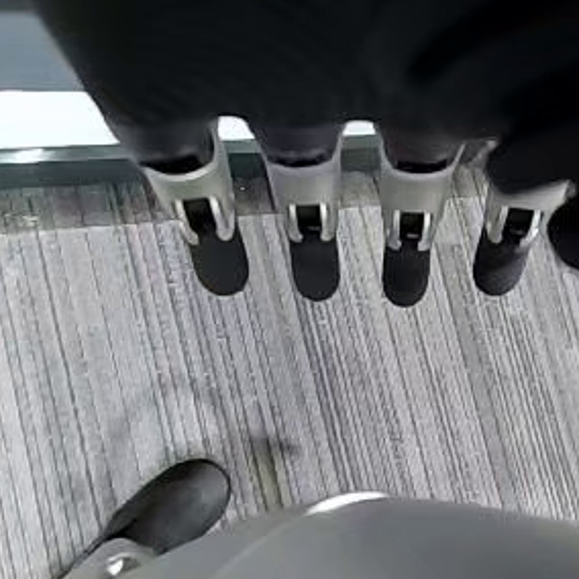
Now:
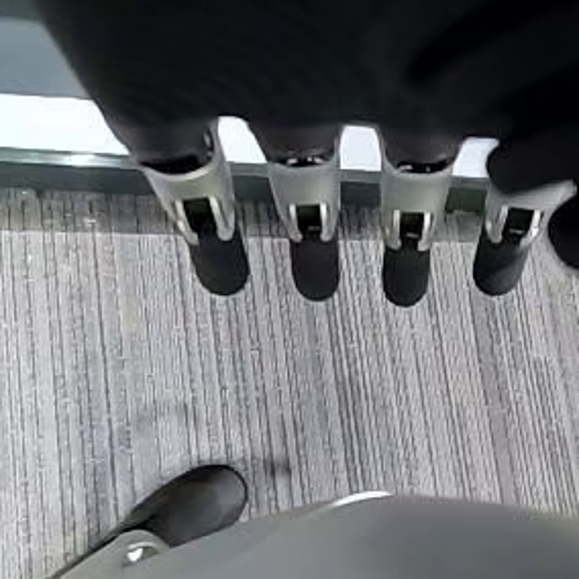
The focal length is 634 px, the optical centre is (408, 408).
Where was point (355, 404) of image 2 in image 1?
[331, 383]
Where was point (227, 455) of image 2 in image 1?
[205, 449]
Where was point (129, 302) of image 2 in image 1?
[84, 302]
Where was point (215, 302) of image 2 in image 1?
[175, 293]
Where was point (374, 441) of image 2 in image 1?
[354, 418]
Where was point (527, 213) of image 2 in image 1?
on the gripper
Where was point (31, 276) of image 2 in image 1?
out of view
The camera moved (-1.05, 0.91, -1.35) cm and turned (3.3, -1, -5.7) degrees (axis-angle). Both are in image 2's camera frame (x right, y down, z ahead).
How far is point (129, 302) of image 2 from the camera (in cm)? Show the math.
Same point in image 1: (84, 302)
Lens distortion: small
Corrected for the turn = (84, 302) rotated by (-3.3, 1, 5.7) degrees = (111, 309)
Parallax in x = 111 - 129 = -18 px
Pixels from centre = 111 - 408 = -297 px
Depth = (focal length * move right - pixels from centre * move ahead) / parallax = (634 * (-1.05) - (-297) * (-1.35)) / (-18) = (-665.7 - 400.95) / (-18) = -1066.65 / (-18) = 59.3 cm
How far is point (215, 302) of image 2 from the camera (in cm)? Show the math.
Same point in image 1: (175, 293)
Lens distortion: small
Corrected for the turn = (175, 293) rotated by (-3.3, 1, 5.7) degrees = (200, 309)
Parallax in x = 200 - 215 = -15 px
Pixels from centre = 200 - 408 = -208 px
Depth = (focal length * move right - pixels from centre * move ahead) / parallax = (634 * (-1.05) - (-208) * (-1.35)) / (-15) = (-665.7 - 280.8) / (-15) = -946.5 / (-15) = 63.1 cm
